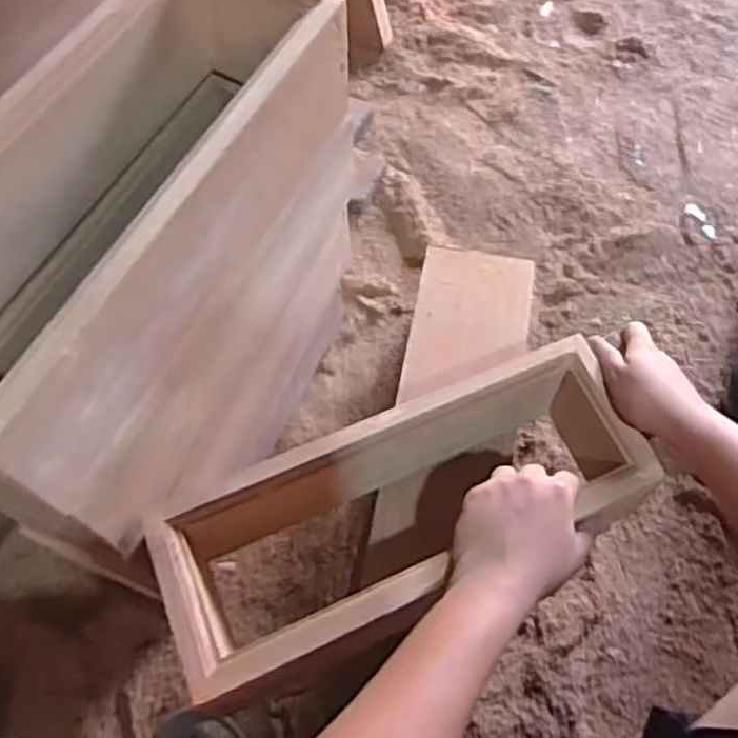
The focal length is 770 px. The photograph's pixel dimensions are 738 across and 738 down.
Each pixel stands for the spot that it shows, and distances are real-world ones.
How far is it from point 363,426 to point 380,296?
40.7 centimetres

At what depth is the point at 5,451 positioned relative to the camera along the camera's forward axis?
1.421ft

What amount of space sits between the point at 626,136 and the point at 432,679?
933 millimetres

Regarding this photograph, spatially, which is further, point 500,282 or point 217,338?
point 500,282

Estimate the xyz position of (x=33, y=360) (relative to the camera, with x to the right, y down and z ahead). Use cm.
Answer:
(-17.9, -0.7, 44.3)

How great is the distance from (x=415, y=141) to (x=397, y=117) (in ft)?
0.179

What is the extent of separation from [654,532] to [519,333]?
28.4 cm

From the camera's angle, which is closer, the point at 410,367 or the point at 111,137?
the point at 111,137

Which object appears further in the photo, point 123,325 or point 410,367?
point 410,367

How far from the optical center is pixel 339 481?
2.230ft

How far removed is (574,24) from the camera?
4.125 ft

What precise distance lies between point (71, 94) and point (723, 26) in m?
1.171

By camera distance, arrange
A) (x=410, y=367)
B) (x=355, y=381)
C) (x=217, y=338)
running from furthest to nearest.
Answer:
(x=355, y=381)
(x=410, y=367)
(x=217, y=338)

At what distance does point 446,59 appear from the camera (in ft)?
3.970

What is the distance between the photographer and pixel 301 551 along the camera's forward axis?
882 mm

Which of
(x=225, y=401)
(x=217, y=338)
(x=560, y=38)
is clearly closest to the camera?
(x=217, y=338)

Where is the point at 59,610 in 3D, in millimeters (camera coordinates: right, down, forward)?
(-307, 238, 850)

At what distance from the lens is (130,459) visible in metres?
0.577

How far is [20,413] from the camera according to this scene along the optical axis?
434 millimetres

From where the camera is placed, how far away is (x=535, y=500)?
22.70 inches

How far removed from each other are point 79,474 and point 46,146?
228 mm

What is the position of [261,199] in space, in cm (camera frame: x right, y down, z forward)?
(-8.1, -13.3, 59.5)

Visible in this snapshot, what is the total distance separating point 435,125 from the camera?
1158 millimetres
